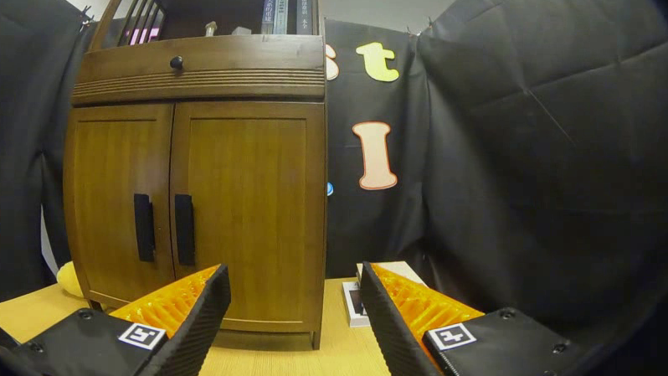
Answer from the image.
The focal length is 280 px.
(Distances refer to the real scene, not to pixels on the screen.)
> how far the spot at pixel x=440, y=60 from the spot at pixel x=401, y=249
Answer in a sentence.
A string stretched from the spot at pixel x=440, y=60 to the spot at pixel x=401, y=249 would measure 0.964 meters.
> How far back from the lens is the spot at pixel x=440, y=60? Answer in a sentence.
The image puts the spot at pixel x=440, y=60 at a depth of 0.995 meters.
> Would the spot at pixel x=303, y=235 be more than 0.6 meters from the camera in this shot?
No.
